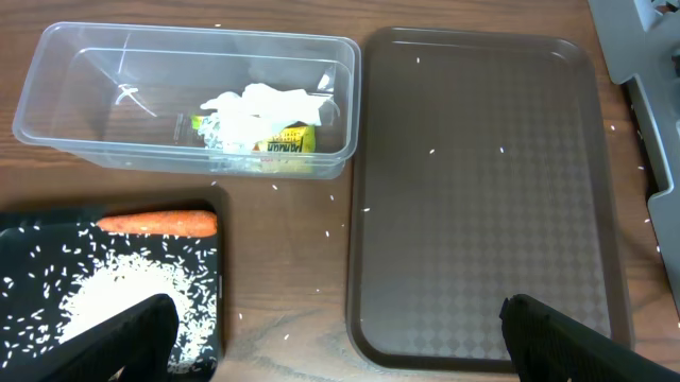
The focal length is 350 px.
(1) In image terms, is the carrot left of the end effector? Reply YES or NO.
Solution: YES.
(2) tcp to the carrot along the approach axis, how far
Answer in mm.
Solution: 239
